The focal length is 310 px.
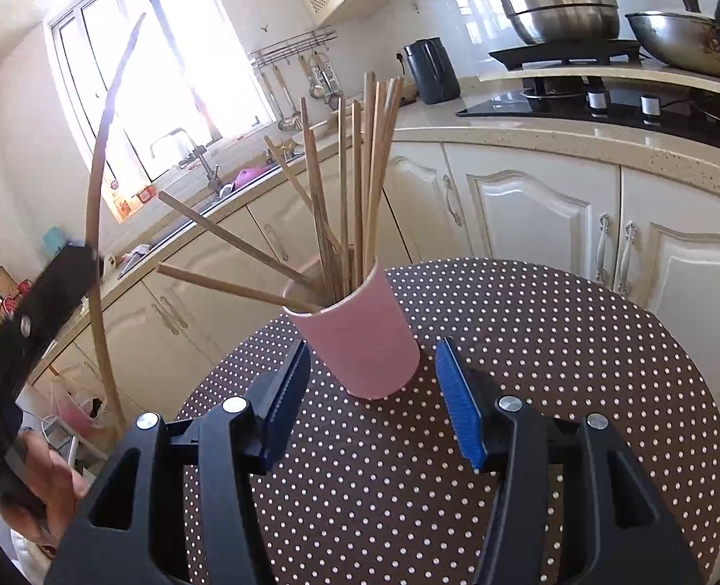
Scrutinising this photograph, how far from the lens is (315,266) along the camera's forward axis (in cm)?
25.4

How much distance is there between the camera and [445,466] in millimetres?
188

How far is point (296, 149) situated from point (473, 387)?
43.81 inches

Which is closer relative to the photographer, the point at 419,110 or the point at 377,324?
the point at 377,324

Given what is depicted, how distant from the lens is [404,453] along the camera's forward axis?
0.210m

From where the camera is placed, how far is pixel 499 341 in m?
0.248

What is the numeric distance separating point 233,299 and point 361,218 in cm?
84.9

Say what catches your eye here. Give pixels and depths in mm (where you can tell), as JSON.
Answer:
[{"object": "round polka-dot table", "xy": [571, 359], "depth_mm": 200}, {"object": "chopstick", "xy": [98, 169]}, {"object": "pink cup", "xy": [358, 334], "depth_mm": 211}]

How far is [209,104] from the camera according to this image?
116.0 centimetres

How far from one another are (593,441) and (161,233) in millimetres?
1549

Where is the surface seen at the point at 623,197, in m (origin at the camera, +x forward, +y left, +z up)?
(0.286, -0.355, 0.119)

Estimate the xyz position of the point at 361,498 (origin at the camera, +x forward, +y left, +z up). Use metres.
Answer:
(0.192, 0.001, -0.154)

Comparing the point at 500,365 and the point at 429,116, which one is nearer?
the point at 500,365

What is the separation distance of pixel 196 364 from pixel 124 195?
899 mm

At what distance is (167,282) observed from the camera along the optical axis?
835 mm

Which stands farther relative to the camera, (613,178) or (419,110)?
(419,110)

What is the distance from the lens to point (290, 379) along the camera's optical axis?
0.096 meters

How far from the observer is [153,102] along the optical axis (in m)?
1.025
